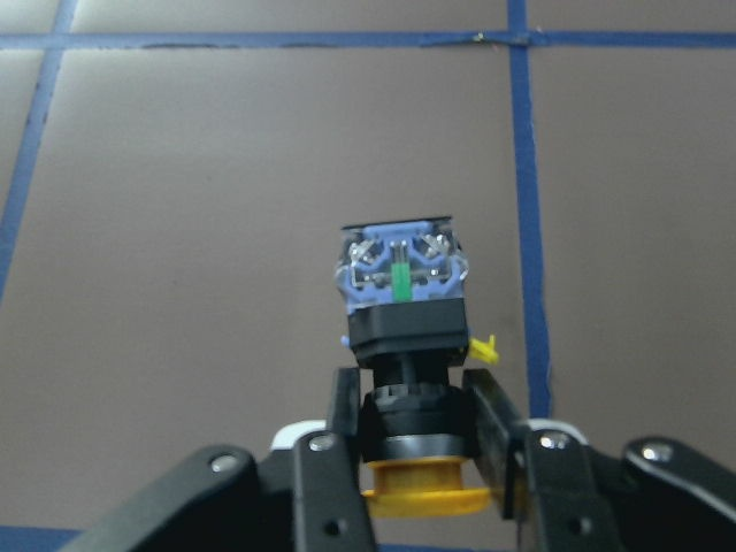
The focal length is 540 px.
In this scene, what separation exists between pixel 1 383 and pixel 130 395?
0.065 metres

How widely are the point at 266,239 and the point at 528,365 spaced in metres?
0.144

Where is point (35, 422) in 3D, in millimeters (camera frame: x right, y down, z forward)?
(-162, 70, 254)

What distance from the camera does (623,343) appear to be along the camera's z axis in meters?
0.254

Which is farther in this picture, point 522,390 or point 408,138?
point 408,138

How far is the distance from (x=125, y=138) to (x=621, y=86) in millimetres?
277

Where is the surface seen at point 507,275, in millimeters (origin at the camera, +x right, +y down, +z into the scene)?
(64, 1, 266)

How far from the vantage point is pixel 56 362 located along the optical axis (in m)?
0.263

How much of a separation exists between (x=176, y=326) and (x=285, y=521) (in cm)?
20.3

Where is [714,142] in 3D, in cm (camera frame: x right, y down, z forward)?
(17.8, -7.0, 28.2)

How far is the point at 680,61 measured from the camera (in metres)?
0.298

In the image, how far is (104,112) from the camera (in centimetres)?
30.8

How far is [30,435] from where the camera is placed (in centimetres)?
25.2

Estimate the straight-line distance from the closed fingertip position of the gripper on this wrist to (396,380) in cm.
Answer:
2.2

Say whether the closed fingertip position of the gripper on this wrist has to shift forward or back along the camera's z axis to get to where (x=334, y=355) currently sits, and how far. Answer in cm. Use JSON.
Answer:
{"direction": "forward", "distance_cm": 10.0}

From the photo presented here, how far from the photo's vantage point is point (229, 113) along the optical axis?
0.996 feet

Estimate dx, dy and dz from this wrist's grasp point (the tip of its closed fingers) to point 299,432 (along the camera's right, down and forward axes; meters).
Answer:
(-0.031, 0.002, -0.021)

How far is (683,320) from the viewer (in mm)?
256

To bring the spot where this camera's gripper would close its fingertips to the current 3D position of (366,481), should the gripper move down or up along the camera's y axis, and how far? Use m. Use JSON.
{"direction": "down", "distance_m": 0.032}

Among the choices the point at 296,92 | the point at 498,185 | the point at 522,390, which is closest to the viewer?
the point at 522,390

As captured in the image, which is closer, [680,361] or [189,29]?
[680,361]

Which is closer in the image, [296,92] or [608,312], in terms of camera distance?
[608,312]

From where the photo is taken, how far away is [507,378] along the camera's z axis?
0.822ft

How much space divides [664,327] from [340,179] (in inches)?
6.92

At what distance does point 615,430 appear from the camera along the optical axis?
0.241 m

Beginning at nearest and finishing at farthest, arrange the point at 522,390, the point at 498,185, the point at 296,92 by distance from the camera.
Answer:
the point at 522,390
the point at 498,185
the point at 296,92

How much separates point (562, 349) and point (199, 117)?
23.0 cm
